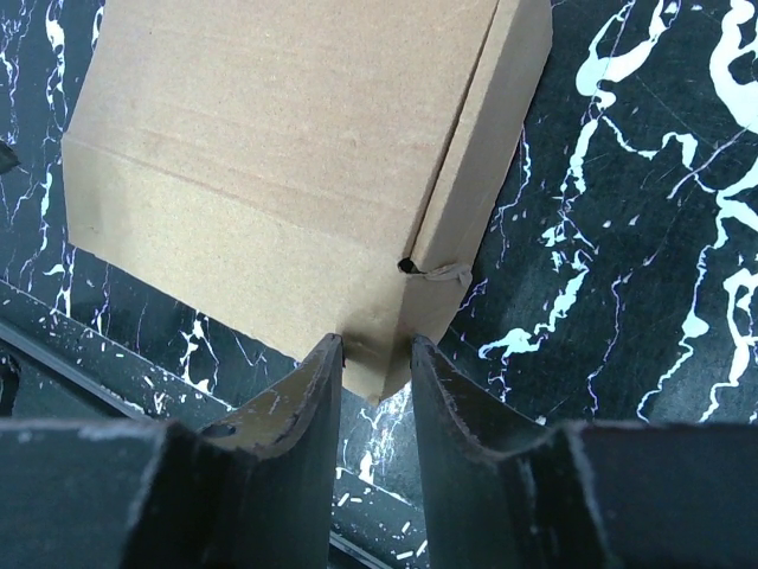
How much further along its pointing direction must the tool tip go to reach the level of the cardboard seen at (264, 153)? 5.2 cm along the approach axis.
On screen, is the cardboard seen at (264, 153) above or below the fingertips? The cardboard seen at (264, 153) appears above the fingertips in the image.
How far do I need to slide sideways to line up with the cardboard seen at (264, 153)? 3.8 cm to the left, more or less.
